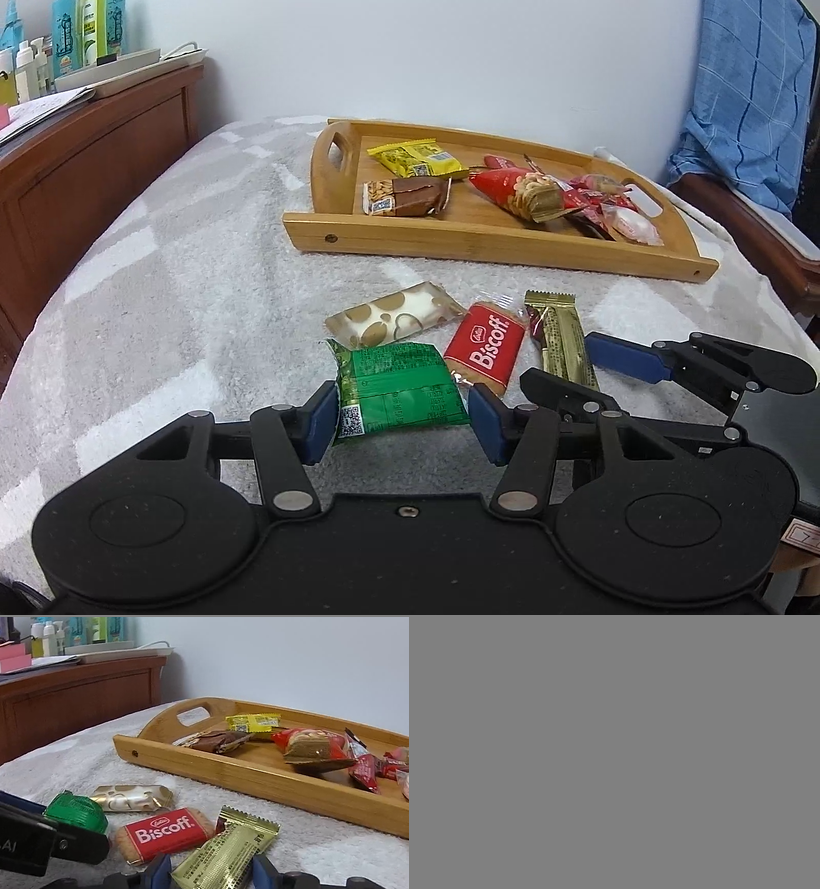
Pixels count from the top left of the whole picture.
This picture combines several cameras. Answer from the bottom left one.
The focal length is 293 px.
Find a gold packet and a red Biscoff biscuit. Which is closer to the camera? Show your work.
Gold packet: at (226, 860), depth ≈ 14.3 cm
Red Biscoff biscuit: at (163, 836), depth ≈ 17.9 cm
Depths: 14.3 < 17.9
Answer: gold packet
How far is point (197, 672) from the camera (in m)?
0.730
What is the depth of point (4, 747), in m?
0.386
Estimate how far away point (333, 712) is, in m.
0.609
